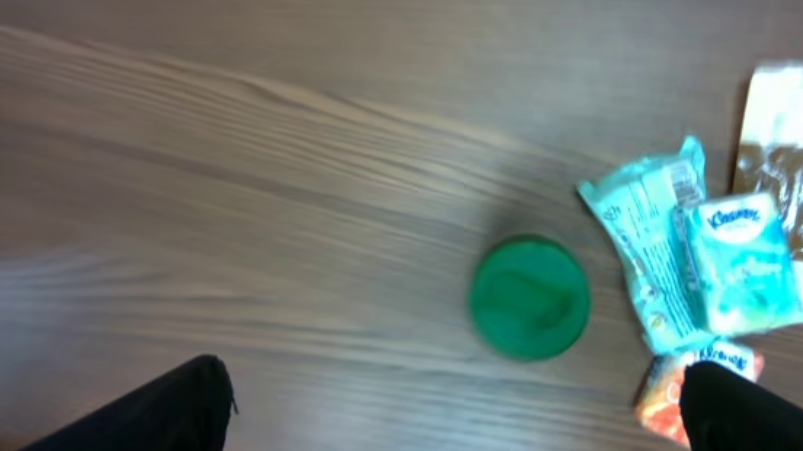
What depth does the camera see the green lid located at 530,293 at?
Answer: 0.25 m.
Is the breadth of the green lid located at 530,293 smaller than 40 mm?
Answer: No.
